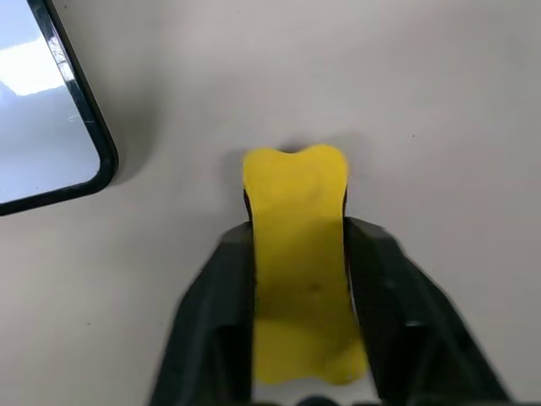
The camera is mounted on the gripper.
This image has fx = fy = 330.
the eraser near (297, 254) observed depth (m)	0.091
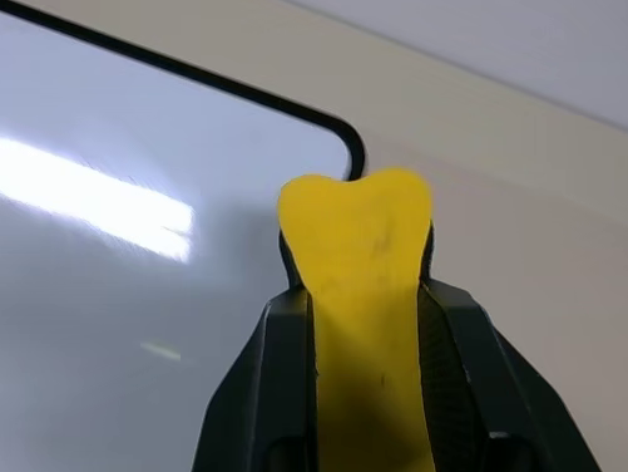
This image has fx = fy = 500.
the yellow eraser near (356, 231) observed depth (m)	0.102
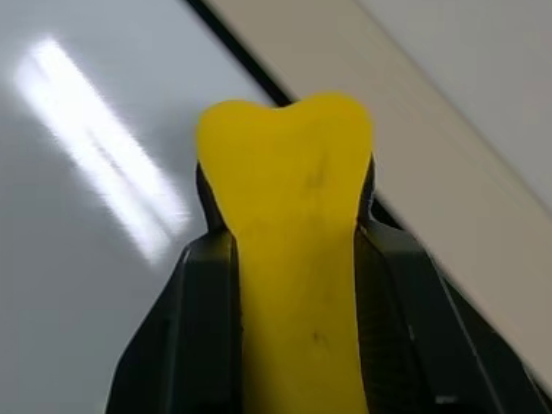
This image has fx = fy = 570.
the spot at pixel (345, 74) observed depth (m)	0.135
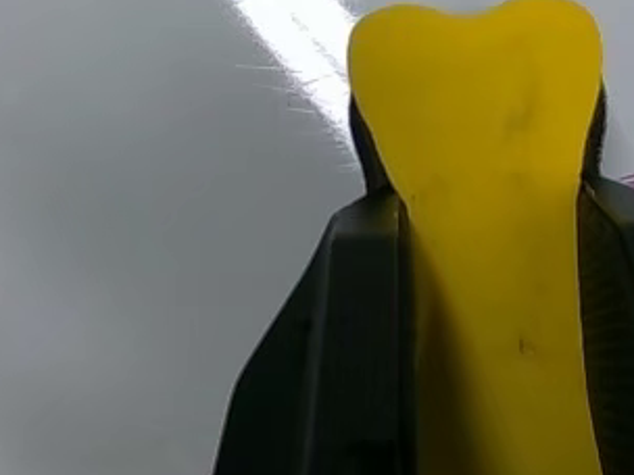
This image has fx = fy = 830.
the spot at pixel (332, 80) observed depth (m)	0.126
